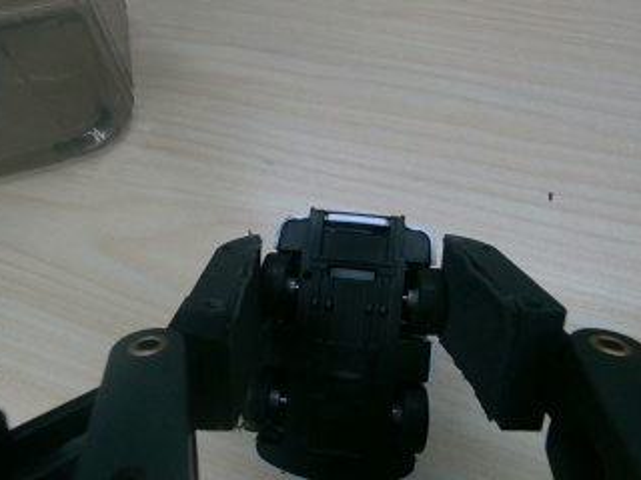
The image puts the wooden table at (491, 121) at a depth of 20 cm.
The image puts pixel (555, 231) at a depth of 17 cm.
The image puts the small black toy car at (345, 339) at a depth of 9 cm.
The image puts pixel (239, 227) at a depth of 17 cm.
